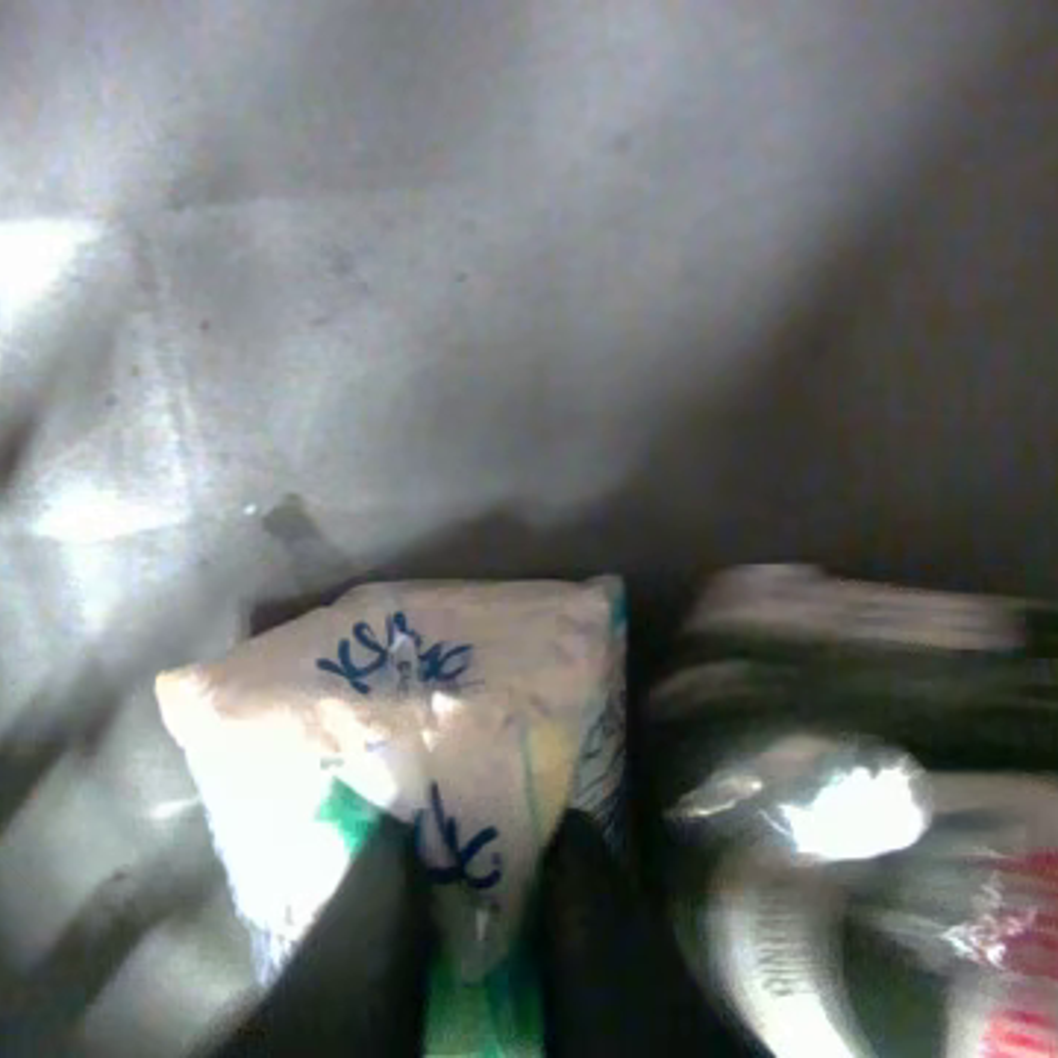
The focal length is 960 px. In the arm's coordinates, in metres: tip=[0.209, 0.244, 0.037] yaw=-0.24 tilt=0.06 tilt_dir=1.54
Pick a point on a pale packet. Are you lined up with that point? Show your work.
Pale packet: at (401, 706)
Going straight down, the gripper lands at: (457, 869)
Gap right in the picture ≈ -0.005 m
Gap up in the picture ≈ 0.020 m
Picture right, in the arm's axes = (cos(yaw), sin(yaw)) = (cos(-0.24), sin(-0.24)) = (0.971, -0.238)
Picture up, in the arm's axes = (-sin(yaw), cos(yaw)) = (0.238, 0.971)
Move = gap right * picture right + gap up * picture up = -0.005 * (0.971, -0.238) + 0.020 * (0.238, 0.971) = (0.000, 0.021) m
Target = tip + move = (0.209, 0.244) + (0.000, 0.021) = (0.209, 0.265) m
Distance to move = sqrt(0.000^2 + 0.021^2) = 0.021 m
Lined up (within 0.02 m)? 0.021 >= 0.02, so no
